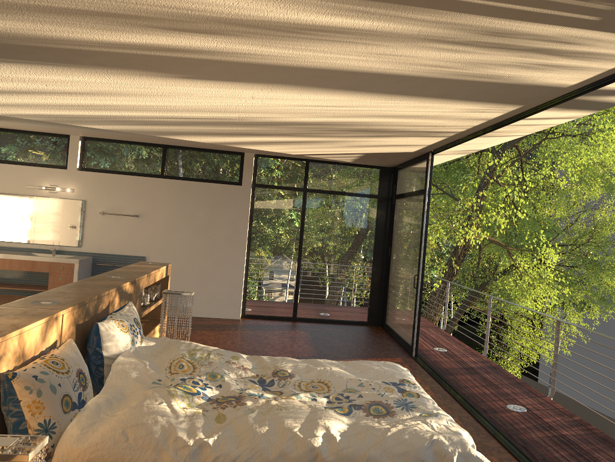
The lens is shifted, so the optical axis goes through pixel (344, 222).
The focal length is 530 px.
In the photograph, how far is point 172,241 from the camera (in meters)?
7.75

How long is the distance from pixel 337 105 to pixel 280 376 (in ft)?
5.50

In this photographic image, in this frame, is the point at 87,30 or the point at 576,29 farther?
the point at 576,29

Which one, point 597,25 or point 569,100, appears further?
point 569,100

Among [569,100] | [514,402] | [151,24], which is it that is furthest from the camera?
[514,402]

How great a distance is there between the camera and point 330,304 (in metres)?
8.18

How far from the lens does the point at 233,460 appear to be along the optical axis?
212 cm

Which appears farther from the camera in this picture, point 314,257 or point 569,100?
point 314,257

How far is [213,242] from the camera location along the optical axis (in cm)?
783

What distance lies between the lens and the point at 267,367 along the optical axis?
10.7 feet

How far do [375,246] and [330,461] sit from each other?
6145 millimetres

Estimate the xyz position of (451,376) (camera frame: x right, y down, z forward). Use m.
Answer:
(1.14, 1.64, 5.65)

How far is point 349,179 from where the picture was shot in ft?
26.9

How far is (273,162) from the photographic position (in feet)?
26.4

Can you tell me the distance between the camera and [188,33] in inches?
73.7

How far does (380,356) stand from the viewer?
633 centimetres

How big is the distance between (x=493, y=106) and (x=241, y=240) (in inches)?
198

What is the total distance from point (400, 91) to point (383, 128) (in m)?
1.31

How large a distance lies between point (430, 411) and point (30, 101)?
2581mm

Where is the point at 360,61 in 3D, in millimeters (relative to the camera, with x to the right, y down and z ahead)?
(72, -720, 2365)

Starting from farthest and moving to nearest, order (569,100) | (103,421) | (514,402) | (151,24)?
(514,402) → (569,100) → (103,421) → (151,24)

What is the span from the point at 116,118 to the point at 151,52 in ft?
4.42

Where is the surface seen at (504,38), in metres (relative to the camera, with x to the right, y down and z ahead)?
(0.66, -0.76, 2.19)
